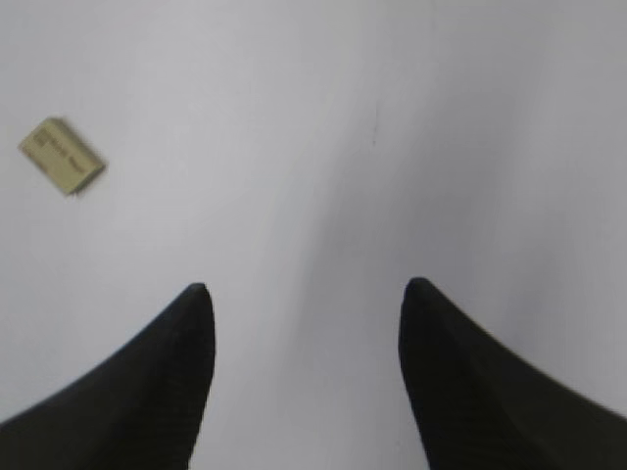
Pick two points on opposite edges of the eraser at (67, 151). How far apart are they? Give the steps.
True span ≈ 2.4 cm
Edge pixels: (44, 173), (82, 137)
Apparent span = √((82 − 44)² + (173 − 137)²) = 52 px
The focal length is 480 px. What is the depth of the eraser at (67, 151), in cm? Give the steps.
Depth = focal length × true span ÷ apparent span = 480 × 2.4 ÷ 52 = 22.2 cm
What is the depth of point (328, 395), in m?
0.269
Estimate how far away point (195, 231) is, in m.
0.248
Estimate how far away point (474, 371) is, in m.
0.079
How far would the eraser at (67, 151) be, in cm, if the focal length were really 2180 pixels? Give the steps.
Depth = focal length × true span ÷ apparent span = 2180 × 2.4 ÷ 52 = 100.6 cm
